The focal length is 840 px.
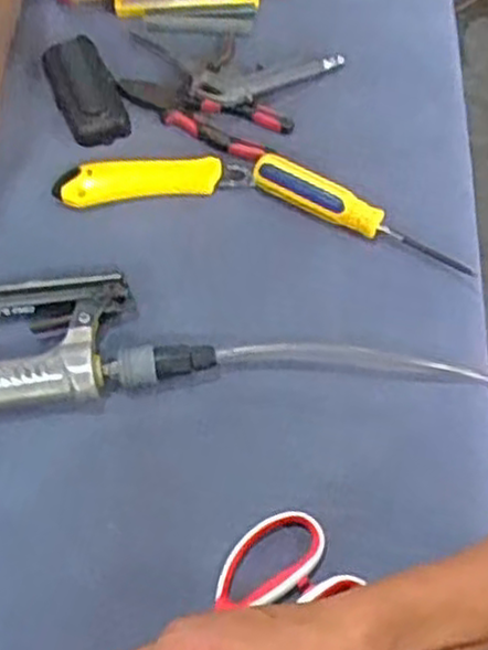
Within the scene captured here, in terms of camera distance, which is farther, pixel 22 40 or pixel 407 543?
pixel 22 40

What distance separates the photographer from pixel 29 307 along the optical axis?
654mm

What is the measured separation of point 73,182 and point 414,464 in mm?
357

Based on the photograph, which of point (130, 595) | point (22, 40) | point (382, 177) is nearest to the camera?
point (130, 595)

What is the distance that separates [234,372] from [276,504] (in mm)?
107

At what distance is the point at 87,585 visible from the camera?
0.562m

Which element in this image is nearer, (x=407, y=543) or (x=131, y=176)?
(x=407, y=543)

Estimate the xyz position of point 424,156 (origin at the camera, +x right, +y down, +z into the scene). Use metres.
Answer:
(0.159, -0.148, 0.743)

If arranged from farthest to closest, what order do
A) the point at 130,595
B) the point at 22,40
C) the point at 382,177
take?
1. the point at 22,40
2. the point at 382,177
3. the point at 130,595

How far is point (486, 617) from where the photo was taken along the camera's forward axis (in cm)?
37.0

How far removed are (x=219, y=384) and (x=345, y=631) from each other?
284mm

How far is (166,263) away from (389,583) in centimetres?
37.4

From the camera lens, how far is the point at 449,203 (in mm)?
715

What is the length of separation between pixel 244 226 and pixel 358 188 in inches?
3.92

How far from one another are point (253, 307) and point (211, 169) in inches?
4.97

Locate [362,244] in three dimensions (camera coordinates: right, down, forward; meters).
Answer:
(0.099, -0.066, 0.699)

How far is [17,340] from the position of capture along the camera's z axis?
64.9cm

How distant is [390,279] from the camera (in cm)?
69.0

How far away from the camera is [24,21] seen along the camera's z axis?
80.7 cm

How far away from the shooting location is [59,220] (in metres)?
0.697

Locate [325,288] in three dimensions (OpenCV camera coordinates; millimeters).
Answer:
(68, -29, 695)

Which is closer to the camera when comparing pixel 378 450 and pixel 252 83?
pixel 378 450

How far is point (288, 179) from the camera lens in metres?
0.696
